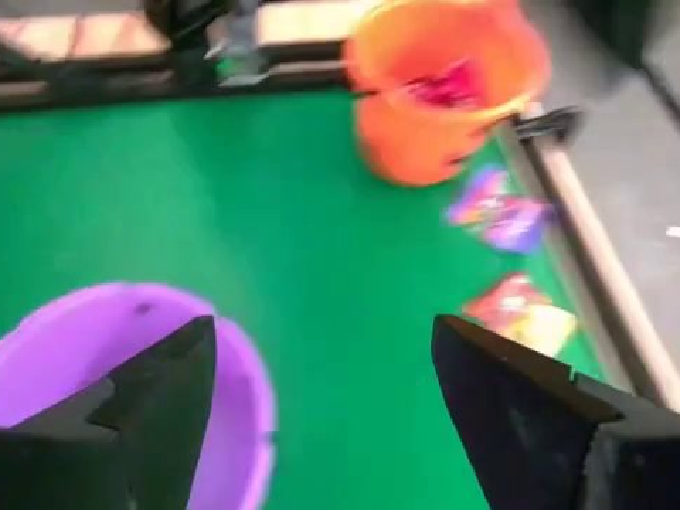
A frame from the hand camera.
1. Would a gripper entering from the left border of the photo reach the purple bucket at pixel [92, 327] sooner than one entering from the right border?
Yes.
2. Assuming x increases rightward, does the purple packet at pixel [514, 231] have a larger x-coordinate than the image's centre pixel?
Yes.
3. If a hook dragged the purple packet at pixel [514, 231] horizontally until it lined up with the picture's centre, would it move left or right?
Left.
